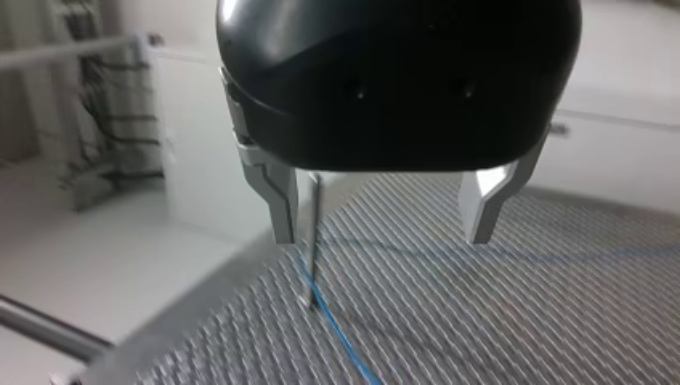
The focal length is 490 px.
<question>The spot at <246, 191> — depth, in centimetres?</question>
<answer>175.7cm</answer>
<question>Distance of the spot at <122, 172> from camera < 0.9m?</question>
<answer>no</answer>
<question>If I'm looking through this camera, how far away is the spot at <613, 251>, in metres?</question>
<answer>0.667m</answer>
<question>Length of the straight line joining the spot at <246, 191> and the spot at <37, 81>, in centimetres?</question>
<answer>141.3cm</answer>
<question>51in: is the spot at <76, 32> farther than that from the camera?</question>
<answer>yes</answer>
